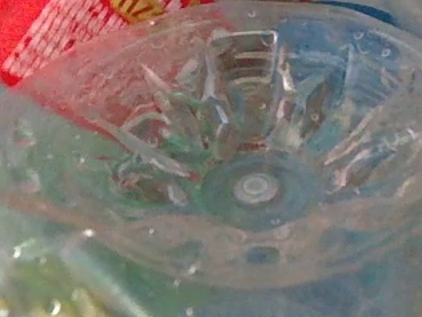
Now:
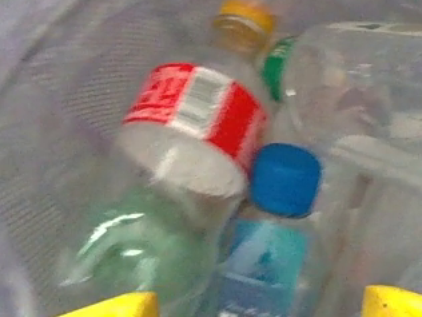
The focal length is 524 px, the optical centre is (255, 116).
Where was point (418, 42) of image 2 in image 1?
out of view
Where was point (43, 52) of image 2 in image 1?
out of view
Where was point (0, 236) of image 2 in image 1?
out of view
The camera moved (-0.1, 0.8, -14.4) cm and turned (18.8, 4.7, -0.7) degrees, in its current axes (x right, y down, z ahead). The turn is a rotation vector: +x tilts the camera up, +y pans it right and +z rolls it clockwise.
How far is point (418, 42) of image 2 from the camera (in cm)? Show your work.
Match in image 1: out of view, so can't triangulate
Depth by eye: about 19.1 cm
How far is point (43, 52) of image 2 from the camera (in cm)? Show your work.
Match in image 1: out of view, so can't triangulate
Depth by eye: about 22.6 cm
